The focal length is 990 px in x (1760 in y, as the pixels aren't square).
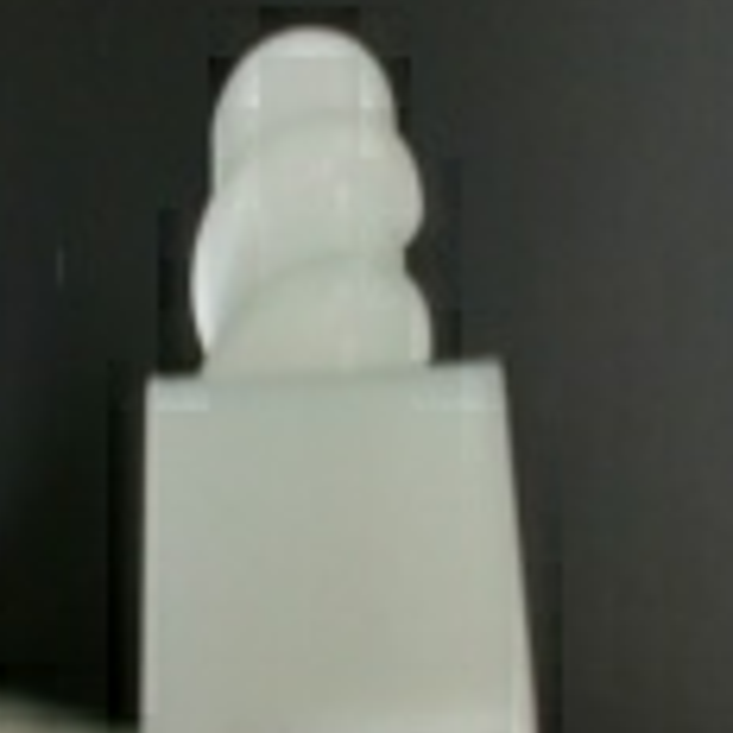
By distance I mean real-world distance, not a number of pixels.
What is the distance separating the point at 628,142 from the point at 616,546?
0.127 ft

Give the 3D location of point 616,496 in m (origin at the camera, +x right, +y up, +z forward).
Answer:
(0.042, -0.012, 0.173)

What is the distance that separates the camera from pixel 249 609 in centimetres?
7.4

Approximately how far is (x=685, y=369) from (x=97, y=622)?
0.102 m

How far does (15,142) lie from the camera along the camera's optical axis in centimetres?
16.1

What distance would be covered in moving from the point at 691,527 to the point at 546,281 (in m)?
0.034

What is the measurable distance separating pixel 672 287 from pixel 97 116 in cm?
9.8

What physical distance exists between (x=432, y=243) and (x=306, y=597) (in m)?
0.099

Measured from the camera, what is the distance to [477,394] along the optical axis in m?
0.079

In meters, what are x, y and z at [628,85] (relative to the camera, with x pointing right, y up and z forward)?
(0.044, 0.027, 0.176)

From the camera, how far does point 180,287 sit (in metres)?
0.164

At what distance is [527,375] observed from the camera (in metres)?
0.172

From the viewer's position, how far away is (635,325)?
175 mm

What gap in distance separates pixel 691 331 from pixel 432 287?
0.145ft

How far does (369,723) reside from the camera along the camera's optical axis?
73 mm

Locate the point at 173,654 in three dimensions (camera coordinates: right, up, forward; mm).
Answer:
(-14, -12, 73)

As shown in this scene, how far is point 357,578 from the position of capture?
0.247 ft

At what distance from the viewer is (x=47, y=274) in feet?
0.530
